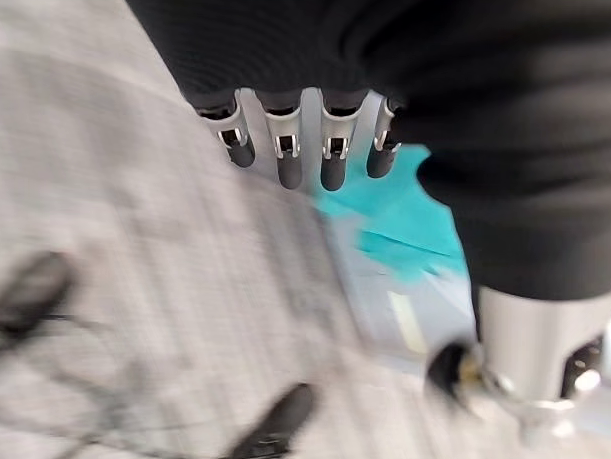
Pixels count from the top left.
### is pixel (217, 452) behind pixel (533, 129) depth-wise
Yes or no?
yes

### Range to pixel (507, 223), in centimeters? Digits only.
6.1

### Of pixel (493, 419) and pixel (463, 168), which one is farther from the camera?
pixel (493, 419)

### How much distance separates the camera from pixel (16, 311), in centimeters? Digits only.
33.4

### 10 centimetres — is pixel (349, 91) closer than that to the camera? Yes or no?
yes

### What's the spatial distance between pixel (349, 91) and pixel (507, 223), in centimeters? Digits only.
4.6

